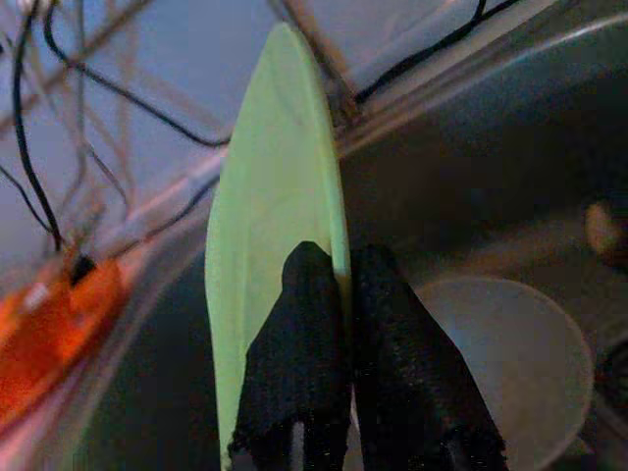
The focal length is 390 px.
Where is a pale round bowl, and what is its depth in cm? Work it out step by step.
Pixel: (516, 363)
Edge pixels: (481, 277), (568, 444)
Span in pixels = √((568 − 481)² + (444 − 277)²) = 188 px
Physical span ≈ 14.3 cm
Depth = focal length × physical span / span in pixels = 390 × 14.3 / 188 = 29.7 cm
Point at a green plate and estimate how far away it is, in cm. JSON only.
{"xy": [275, 216], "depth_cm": 17.5}
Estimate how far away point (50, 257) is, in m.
0.490
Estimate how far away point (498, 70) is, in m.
0.290
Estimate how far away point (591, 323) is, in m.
0.319
